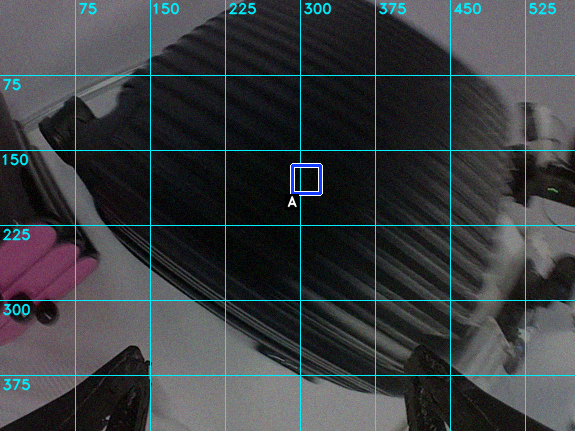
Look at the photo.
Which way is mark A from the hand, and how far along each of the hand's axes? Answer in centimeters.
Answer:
1.8 right; 2.0 up; 12.6 forward
